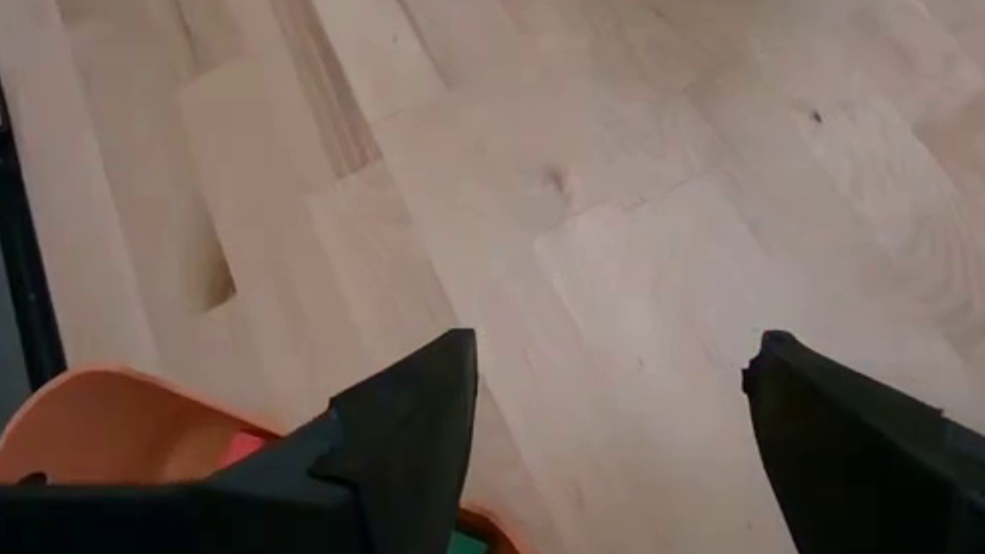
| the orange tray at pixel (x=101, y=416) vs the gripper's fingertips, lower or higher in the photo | lower |
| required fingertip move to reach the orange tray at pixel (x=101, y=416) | left by 19 cm, down by 10 cm, forward by 12 cm |
